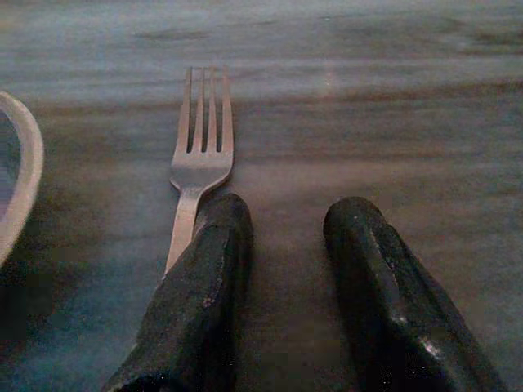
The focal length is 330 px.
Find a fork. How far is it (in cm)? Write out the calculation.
Location: (200, 167)
Opposite edges: (171, 169), (229, 174)
Size in pixels = sqrt((229 - 171)^2 + (174 - 169)^2) = 58 px
Actual size ≈ 2.2 cm
Distance from the camera = focal length * actual size / size in pixels = 330 * 2.2 / 58 = 12.5 cm
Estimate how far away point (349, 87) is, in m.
0.161
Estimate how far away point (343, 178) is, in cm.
12.2
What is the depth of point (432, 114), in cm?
14.6
